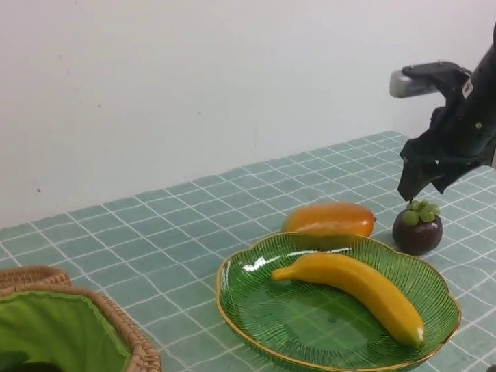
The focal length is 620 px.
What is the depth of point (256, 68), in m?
0.937
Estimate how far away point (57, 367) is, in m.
0.465
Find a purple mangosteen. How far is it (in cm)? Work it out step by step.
Position in the image: (419, 221)
Endpoints: (392, 228), (442, 228)
Size in pixels = 442 - 392 = 50 px
Actual size ~ 6.2 cm
Depth = focal length * actual size / size in pixels = 620 * 6.2 / 50 = 76.9 cm
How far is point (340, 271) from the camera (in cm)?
67.3
